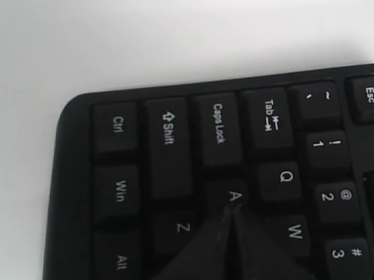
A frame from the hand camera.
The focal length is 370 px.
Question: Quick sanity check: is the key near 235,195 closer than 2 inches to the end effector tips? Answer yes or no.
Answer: yes

